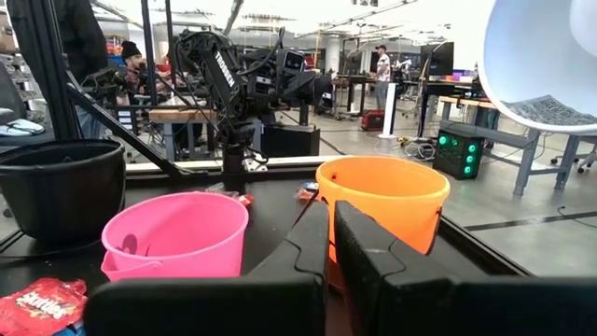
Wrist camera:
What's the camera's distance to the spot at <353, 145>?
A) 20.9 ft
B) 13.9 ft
B)
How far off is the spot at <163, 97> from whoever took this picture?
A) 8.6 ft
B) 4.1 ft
A)
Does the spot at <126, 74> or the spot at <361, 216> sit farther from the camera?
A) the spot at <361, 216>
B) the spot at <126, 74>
B)
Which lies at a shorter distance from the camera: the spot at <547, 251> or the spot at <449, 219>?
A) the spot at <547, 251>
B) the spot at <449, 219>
B)
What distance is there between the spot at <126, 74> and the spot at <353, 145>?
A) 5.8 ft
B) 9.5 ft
B)
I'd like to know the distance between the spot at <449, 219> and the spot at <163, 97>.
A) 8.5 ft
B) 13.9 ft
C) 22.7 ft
A)
